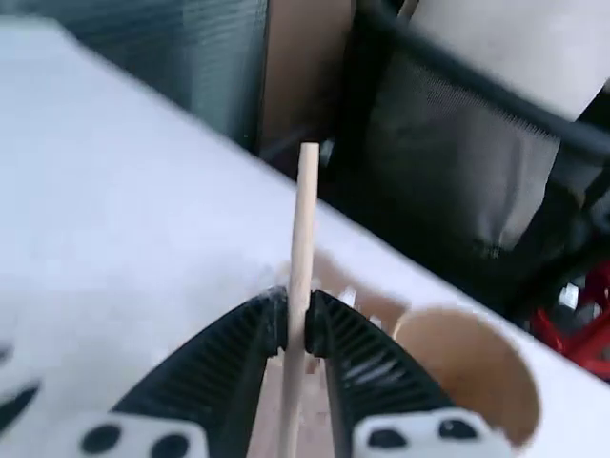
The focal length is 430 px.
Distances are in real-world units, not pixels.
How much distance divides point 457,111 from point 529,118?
0.100 m

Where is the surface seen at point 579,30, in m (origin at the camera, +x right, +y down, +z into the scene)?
(0.327, -0.249, 0.536)

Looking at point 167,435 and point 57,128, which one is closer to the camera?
point 167,435

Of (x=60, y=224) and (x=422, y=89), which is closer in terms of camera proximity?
(x=60, y=224)

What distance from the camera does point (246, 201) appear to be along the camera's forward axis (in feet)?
1.509

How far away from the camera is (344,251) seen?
18.08 inches

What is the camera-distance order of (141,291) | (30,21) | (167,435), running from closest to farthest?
(167,435) < (141,291) < (30,21)

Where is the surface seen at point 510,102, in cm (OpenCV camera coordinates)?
(24.4, -16.1, 54.7)

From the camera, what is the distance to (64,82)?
48.3cm

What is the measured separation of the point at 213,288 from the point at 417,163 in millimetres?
433

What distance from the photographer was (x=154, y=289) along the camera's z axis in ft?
1.205

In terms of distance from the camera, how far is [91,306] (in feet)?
1.124

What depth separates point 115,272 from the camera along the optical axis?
366 millimetres

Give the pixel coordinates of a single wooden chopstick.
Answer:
[305,219]

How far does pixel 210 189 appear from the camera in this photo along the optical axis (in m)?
0.455

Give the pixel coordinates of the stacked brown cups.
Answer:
[472,377]

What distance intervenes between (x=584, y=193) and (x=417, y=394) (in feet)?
1.976

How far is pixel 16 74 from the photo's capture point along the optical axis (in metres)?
0.468

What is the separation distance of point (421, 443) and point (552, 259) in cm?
68.5
